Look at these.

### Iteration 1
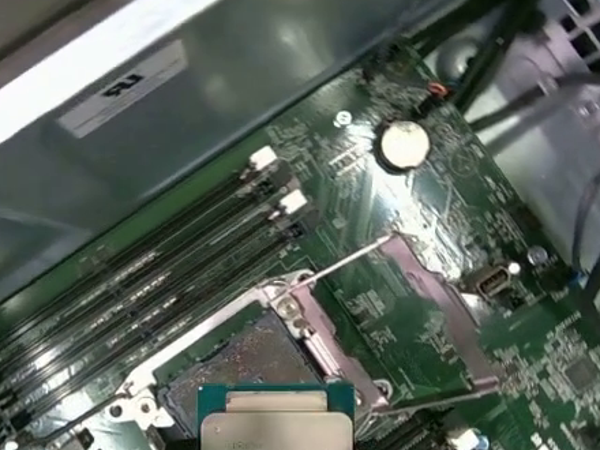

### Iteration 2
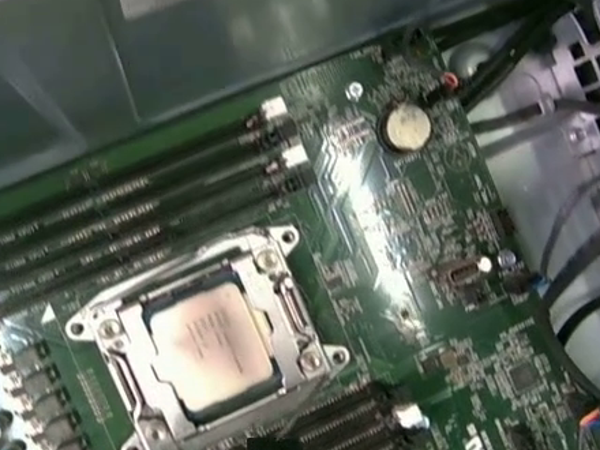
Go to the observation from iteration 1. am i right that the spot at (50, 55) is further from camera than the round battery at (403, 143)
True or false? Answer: False
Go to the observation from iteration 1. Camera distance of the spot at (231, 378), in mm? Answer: Around 215 mm.

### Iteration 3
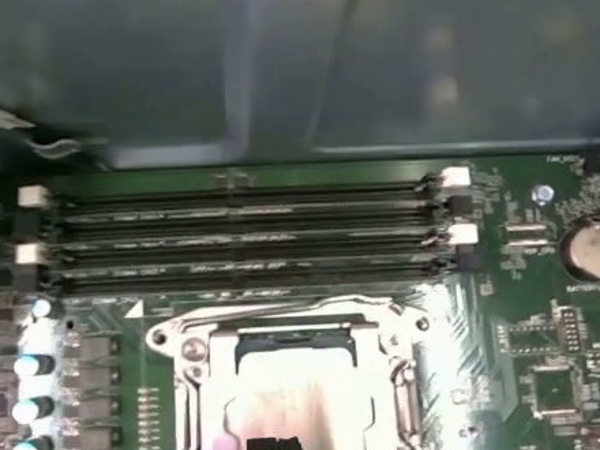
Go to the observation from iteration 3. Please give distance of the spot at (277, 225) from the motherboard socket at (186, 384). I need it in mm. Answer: Around 65 mm.
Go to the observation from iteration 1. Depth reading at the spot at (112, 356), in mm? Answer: I'd say 212 mm.
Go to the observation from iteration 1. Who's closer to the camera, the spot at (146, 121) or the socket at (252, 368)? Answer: The nearer one is the spot at (146, 121).
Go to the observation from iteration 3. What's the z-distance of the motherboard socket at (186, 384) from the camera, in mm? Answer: Around 181 mm.
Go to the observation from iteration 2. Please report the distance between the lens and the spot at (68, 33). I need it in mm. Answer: About 113 mm from the camera.
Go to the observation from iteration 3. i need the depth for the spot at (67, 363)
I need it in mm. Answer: Looks like 181 mm.
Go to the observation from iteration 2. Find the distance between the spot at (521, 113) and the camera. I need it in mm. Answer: Close to 273 mm.
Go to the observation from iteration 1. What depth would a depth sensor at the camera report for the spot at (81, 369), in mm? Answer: Close to 211 mm.
